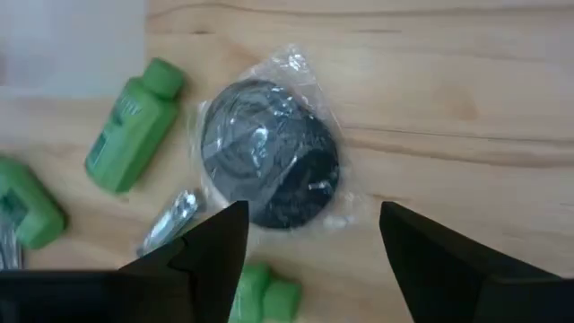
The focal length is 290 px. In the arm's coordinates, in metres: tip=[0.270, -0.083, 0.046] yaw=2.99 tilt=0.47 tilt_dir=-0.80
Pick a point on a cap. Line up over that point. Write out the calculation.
Cap: at (162, 79)
Spot straight below the gripper: (346, 188)
Gap right in the picture: about -0.114 m
Gap up in the picture: about 0.066 m
Picture right, in the arm's axes = (cos(yaw), sin(yaw)) = (cos(2.99), sin(2.99)) = (-0.989, 0.151)
Picture up, in the arm's axes = (-sin(yaw), cos(yaw)) = (-0.151, -0.989)
Move = gap right * picture right + gap up * picture up = -0.114 * (-0.989, 0.151) + 0.066 * (-0.151, -0.989) = (0.103, -0.082) m
New position = tip + move = (0.270, -0.083) + (0.103, -0.082) = (0.373, -0.165) m
Length of the move = sqrt(0.103^2 + (-0.082)^2) = 0.132 m
Lined up already (within 0.02 m)? 0.132 >= 0.02, so no
